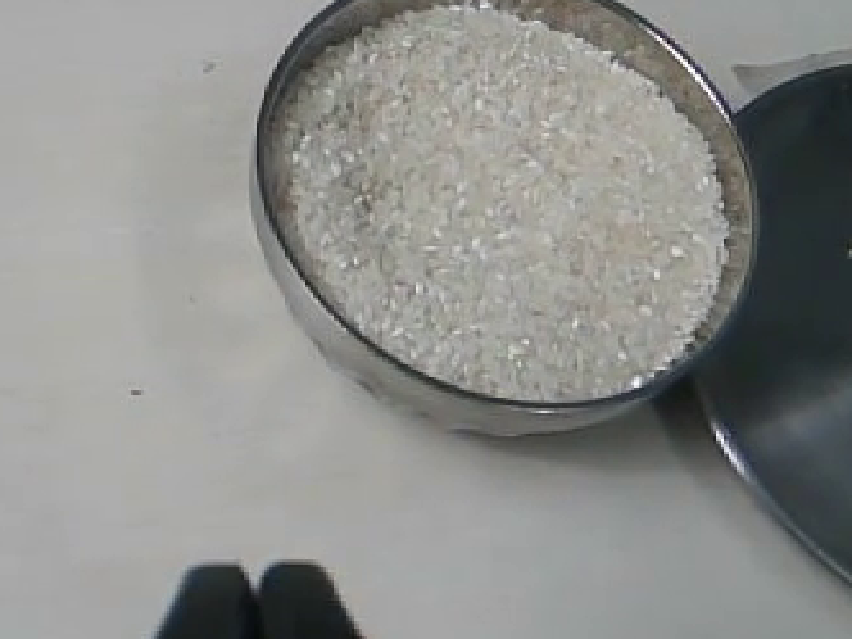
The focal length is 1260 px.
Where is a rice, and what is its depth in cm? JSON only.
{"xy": [504, 204], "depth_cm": 35.6}
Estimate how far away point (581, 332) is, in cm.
33.0
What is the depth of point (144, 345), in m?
0.37
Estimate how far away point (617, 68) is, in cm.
37.1
